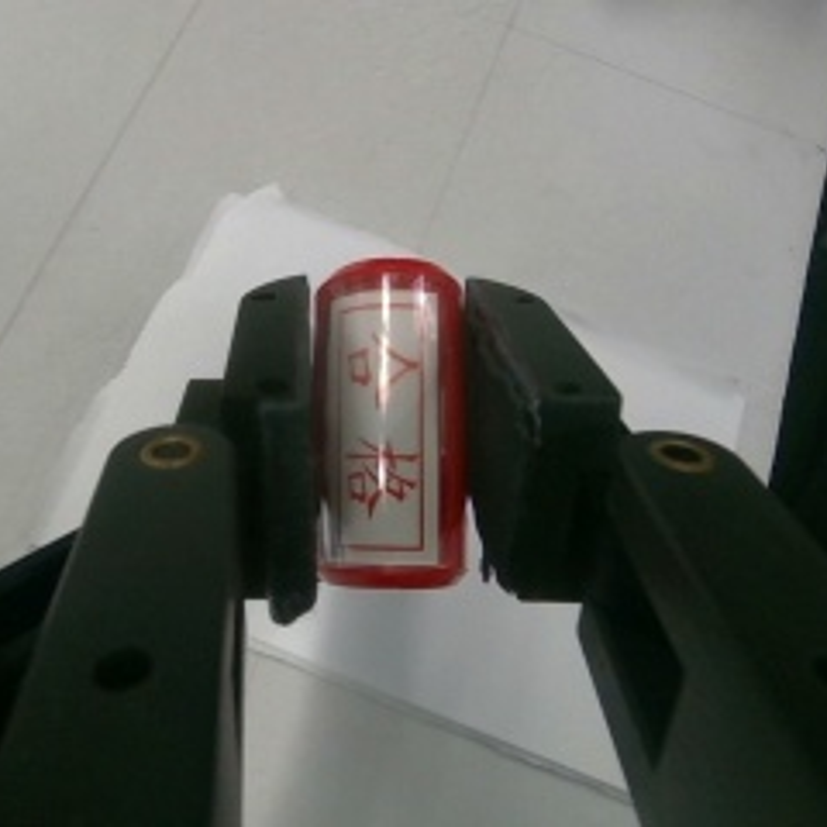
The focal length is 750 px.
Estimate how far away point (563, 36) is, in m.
0.235
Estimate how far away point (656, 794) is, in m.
0.069
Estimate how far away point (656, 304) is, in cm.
20.7
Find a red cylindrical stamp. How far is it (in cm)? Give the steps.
Position in the image: (387, 304)
Endpoints: (389, 260), (389, 587)
Size in the image = 587 - 260 = 327 px
True size ~ 4.6 cm
Depth = focal length * true size / size in the image = 750 * 4.6 / 327 = 10.6 cm
